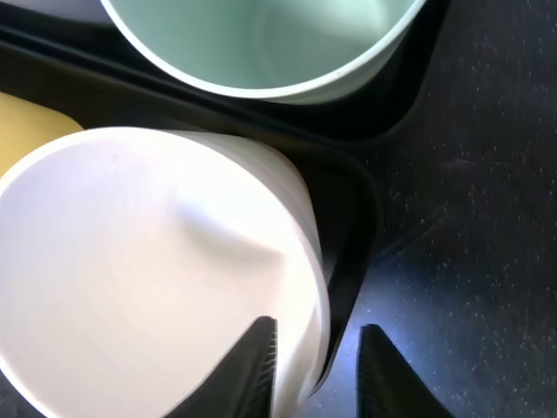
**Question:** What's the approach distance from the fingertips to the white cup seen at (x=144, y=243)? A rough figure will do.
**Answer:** approx. 4 cm

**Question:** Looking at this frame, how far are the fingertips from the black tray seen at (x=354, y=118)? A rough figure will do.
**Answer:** approx. 9 cm

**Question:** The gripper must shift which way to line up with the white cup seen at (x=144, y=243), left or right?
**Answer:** left

